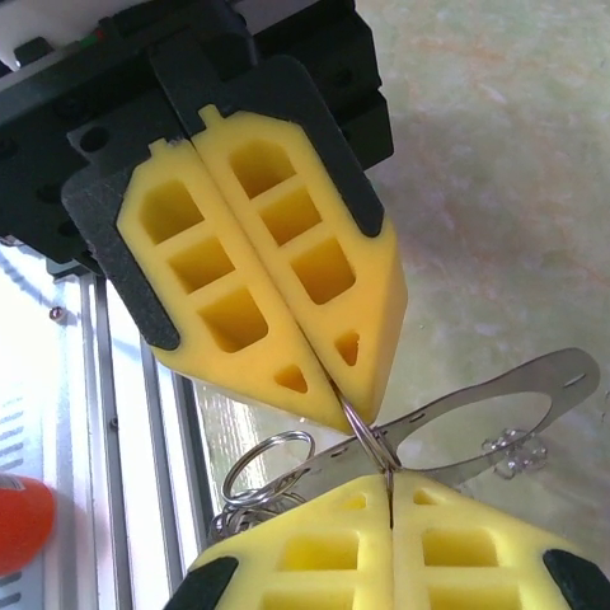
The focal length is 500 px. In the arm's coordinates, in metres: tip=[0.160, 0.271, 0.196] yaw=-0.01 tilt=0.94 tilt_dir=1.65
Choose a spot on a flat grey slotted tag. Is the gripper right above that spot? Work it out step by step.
Flat grey slotted tag: at (529, 389)
Where the gripper would land: (436, 546)
Gap right in the image ≈ 0.058 m
Gap up in the image ≈ 0.079 m
Image right, in the arm's axes = (cos(yaw), sin(yaw)) = (cos(-0.01), sin(-0.01)) = (1.000, -0.010)
Image up, in the arm's axes = (-sin(yaw), cos(yaw)) = (0.010, 1.000)
Move = gap right * image right + gap up * image up = 0.058 * (1.000, -0.010) + 0.079 * (0.010, 1.000) = (0.059, 0.078) m
New position = tip + move = (0.160, 0.271) + (0.059, 0.078) = (0.219, 0.349) m
Distance to move = sqrt(0.059^2 + 0.078^2) = 0.098 m
Lined up (within 0.02 m)? 0.098 >= 0.02, so no
